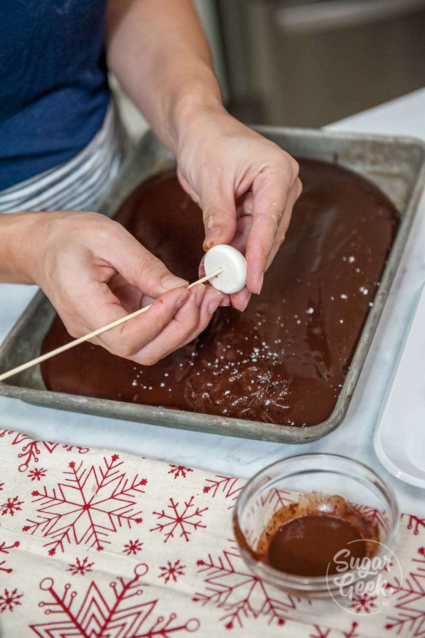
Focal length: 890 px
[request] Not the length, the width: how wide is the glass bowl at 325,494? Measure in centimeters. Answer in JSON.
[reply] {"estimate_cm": 11.3}
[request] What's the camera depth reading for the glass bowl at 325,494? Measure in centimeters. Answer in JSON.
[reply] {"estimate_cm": 62.4}
